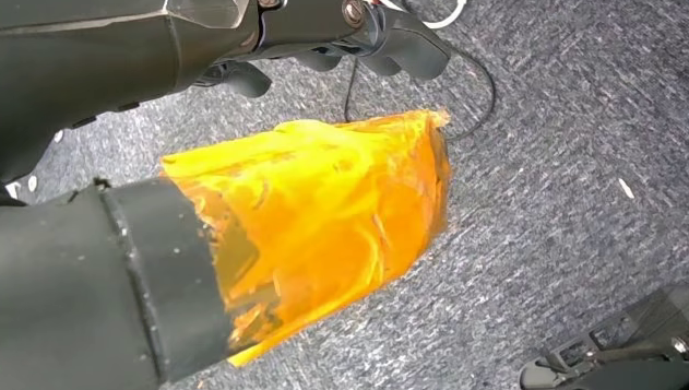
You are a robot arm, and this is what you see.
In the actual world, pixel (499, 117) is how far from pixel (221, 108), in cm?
50.6 cm
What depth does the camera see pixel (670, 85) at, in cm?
47.8 cm
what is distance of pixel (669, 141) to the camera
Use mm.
475 mm
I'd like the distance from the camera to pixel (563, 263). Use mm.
525 mm
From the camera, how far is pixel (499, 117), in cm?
57.4 cm
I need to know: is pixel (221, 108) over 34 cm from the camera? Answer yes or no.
Yes
